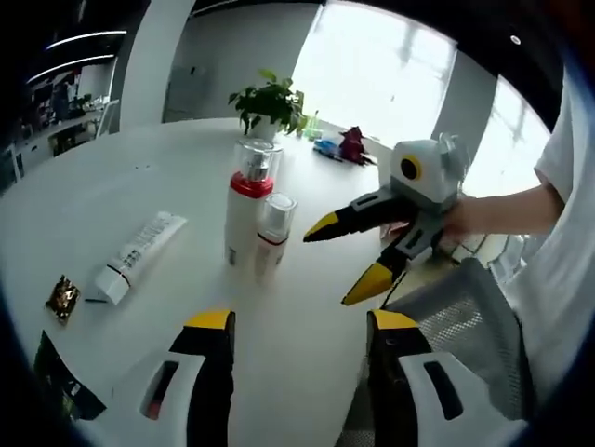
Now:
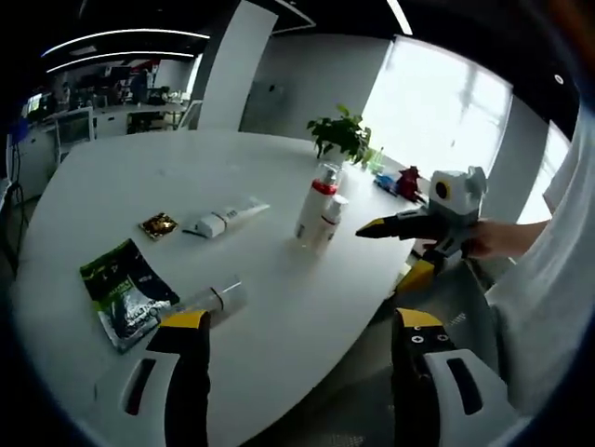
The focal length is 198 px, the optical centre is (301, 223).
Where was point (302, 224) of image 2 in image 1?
[232, 248]
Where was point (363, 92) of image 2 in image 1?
[290, 59]
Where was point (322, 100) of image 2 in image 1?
[246, 73]
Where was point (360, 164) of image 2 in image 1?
[294, 133]
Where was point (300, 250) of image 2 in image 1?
[240, 281]
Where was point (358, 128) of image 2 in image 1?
[288, 93]
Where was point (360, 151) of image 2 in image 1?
[294, 117]
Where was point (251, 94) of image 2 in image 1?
[172, 82]
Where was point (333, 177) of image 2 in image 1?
[264, 165]
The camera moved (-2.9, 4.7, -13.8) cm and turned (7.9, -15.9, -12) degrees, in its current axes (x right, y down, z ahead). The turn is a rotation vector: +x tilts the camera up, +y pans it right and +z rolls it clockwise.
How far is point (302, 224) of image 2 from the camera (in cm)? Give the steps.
Same point in image 1: (232, 248)
Lens distortion: small
With the camera's turn undone = (232, 248) rotated by (-7.9, 15.9, 12) degrees = (282, 265)
Shift in y = 265 − 224 = 41 px
Pixels from centre = 265 − 223 = 42 px
Depth = (focal length × move down − pixels from centre × move ahead) ÷ shift = (198 × 4.7 − 42 × (-13.8)) ÷ 41 = (930.6 − (-579.6)) ÷ 41 = 1510.2 ÷ 41 = 36.8 cm
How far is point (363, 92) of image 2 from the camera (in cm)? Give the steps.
Same point in image 1: (290, 59)
Lens distortion: too large to triangulate
Estimated depth ≈ 215.2 cm
